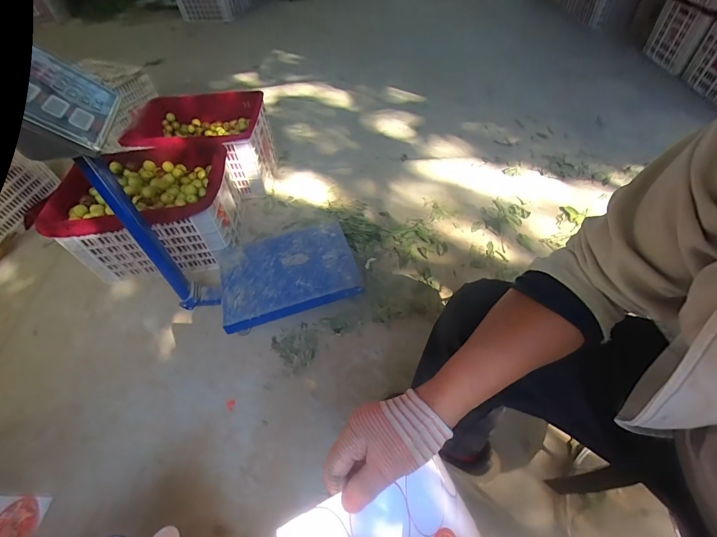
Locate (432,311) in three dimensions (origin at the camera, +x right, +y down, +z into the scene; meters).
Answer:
(0.220, 0.128, 1.016)

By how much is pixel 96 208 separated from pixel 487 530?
1.265 m

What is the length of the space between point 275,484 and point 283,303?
1.394ft

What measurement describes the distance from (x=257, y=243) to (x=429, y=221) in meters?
0.616

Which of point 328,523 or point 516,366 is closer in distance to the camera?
point 328,523

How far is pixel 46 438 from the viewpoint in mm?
830

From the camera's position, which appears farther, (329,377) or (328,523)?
(329,377)

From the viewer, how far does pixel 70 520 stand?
2.382ft

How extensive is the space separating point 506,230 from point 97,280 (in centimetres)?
139.5

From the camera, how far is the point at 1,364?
978 millimetres

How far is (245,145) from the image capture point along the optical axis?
1.220m

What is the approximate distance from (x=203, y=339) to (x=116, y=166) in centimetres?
67.6

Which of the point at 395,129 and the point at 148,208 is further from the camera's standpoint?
the point at 395,129

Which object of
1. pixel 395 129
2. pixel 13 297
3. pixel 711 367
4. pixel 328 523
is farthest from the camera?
pixel 395 129

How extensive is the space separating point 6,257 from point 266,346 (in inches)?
43.59

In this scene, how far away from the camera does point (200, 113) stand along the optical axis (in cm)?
148.4

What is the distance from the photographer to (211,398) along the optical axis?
2.862ft

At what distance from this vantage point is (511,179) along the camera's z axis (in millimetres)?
1349

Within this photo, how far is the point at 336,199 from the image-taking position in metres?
1.380

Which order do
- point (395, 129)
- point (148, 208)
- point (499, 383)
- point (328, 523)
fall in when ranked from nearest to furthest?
1. point (328, 523)
2. point (499, 383)
3. point (148, 208)
4. point (395, 129)

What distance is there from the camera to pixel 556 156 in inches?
56.95

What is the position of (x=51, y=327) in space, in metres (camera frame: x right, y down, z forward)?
(-0.935, 0.180, 1.038)

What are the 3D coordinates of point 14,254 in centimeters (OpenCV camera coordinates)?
(-128.6, -5.3, 127.6)
